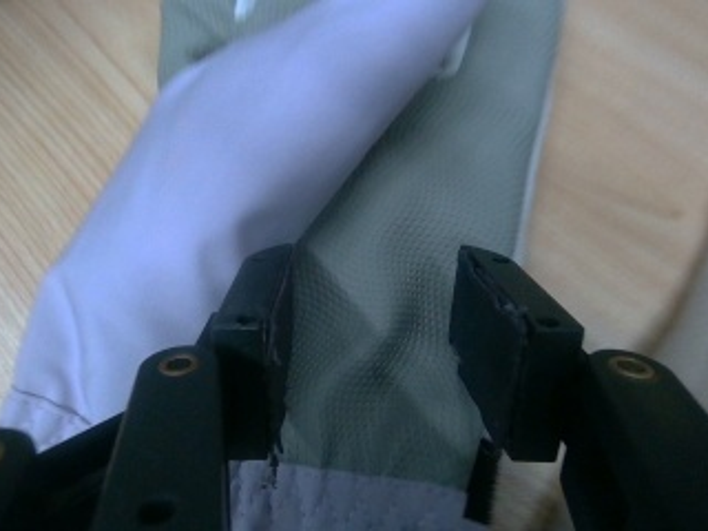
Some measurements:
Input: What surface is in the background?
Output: It is a light surface with a wood grain.
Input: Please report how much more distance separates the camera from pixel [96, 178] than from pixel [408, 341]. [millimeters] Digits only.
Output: 41
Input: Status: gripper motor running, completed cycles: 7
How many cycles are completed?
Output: 7 cycles
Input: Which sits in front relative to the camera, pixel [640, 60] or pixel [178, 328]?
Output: pixel [178, 328]
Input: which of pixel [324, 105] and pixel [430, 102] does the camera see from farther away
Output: pixel [430, 102]
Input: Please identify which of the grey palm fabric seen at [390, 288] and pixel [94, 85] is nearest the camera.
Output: grey palm fabric seen at [390, 288]
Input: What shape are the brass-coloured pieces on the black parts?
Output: Round, like rings
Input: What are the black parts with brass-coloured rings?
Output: They are the jaws of the gripper.
